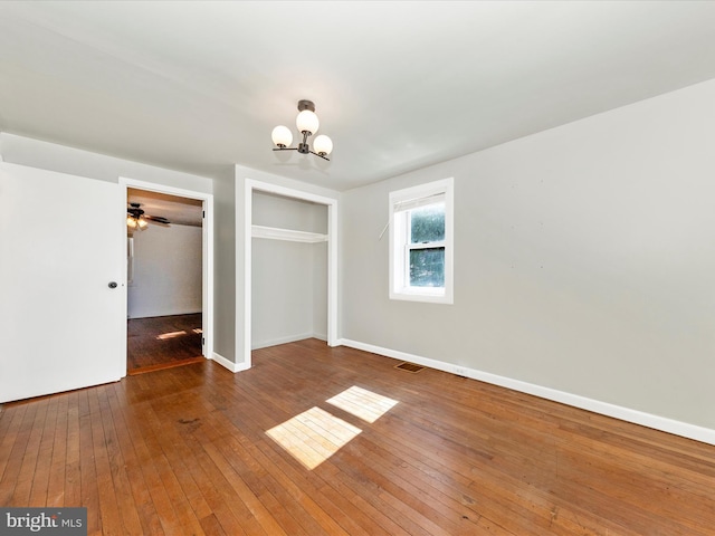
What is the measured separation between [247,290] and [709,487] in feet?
13.7

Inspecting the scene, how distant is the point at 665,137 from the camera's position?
228 centimetres

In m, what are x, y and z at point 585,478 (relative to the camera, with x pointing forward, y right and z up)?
(1.78, 1.42, -1.31)

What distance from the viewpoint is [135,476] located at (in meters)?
1.79

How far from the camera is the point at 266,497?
5.32ft

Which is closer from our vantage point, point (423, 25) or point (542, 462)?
point (423, 25)

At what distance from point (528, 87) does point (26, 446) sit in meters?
4.54

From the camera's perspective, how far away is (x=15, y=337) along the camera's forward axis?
2795mm

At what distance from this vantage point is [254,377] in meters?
3.40

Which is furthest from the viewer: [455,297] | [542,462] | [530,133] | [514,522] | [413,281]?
[413,281]

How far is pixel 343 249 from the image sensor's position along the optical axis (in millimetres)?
4895

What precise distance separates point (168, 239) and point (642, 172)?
9.49m

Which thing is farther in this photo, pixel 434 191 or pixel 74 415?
pixel 434 191

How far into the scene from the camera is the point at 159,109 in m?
2.41

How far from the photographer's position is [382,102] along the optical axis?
230 centimetres

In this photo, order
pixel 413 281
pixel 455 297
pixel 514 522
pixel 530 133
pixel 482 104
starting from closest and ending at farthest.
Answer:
pixel 514 522, pixel 482 104, pixel 530 133, pixel 455 297, pixel 413 281

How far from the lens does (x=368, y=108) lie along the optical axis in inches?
94.3

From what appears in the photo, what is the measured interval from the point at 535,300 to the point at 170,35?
3.55 meters

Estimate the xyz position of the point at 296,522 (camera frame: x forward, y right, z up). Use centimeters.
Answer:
(147, -31, -130)

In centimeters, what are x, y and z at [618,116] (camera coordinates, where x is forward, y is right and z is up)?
(246, 224, 130)

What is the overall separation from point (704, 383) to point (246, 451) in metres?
3.40

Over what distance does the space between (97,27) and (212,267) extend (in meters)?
2.98

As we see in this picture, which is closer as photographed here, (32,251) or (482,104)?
(482,104)
